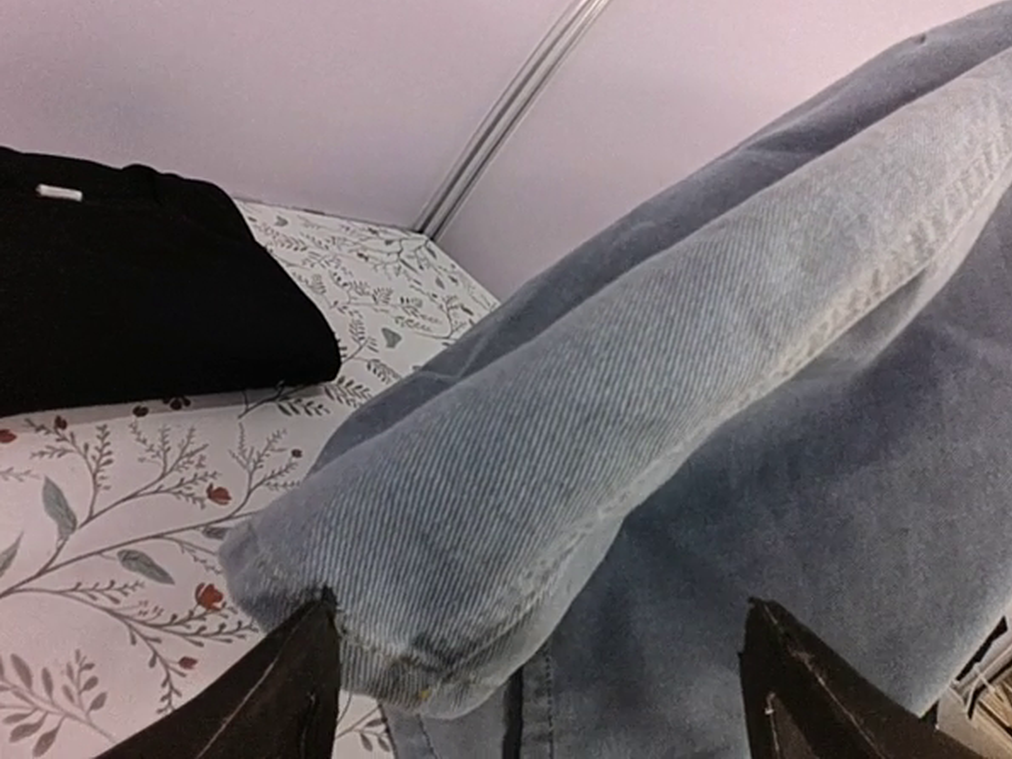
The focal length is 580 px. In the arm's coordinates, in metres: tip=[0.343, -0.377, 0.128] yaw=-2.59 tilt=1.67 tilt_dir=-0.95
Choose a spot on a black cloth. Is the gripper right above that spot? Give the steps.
Black cloth: at (142, 291)
Going straight down, the gripper lands at: (529, 646)
Error right in the picture: about -0.185 m
Error up in the picture: about 0.180 m
Picture right, in the arm's axes = (cos(yaw), sin(yaw)) = (cos(-2.59), sin(-2.59)) = (-0.852, -0.524)
Picture up, in the arm's axes = (-sin(yaw), cos(yaw)) = (0.524, -0.852)
Move = error right * picture right + error up * picture up = -0.185 * (-0.852, -0.524) + 0.180 * (0.524, -0.852) = (0.252, -0.056) m
Target = tip + move = (0.343, -0.377) + (0.252, -0.056) = (0.595, -0.433) m
Distance to move = sqrt(0.252^2 + (-0.056)^2) = 0.258 m
Lined up (within 0.02 m)? 0.258 >= 0.02, so no
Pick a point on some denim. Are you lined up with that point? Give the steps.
Denim: at (534, 499)
Going straight down, the gripper lands at: (529, 646)
Error right in the picture: about -0.017 m
Error up in the picture: about 0.005 m
Picture right, in the arm's axes = (cos(yaw), sin(yaw)) = (cos(-2.59), sin(-2.59)) = (-0.852, -0.524)
Picture up, in the arm's axes = (-sin(yaw), cos(yaw)) = (0.524, -0.852)
Move = error right * picture right + error up * picture up = -0.017 * (-0.852, -0.524) + 0.005 * (0.524, -0.852) = (0.017, 0.005) m
Target = tip + move = (0.343, -0.377) + (0.017, 0.005) = (0.360, -0.372) m
Distance to move = sqrt(0.017^2 + 0.005^2) = 0.018 m
Lined up (within 0.02 m)? 0.018 < 0.02, so yes
